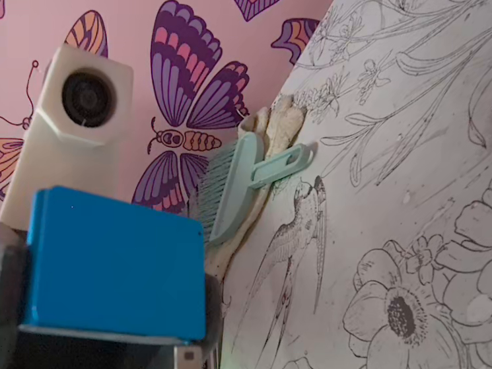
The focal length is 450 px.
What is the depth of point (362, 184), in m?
0.297
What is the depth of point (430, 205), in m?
0.235
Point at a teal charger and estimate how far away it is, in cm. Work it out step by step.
Location: (116, 276)
Opposite edges: (30, 257), (204, 276)
Size in the image = sqrt((204 - 30)**2 + (276 - 257)**2) = 175 px
Actual size ~ 3.9 cm
Depth = focal length * actual size / size in the image = 450 * 3.9 / 175 = 10.0 cm
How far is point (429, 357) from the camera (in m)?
0.204
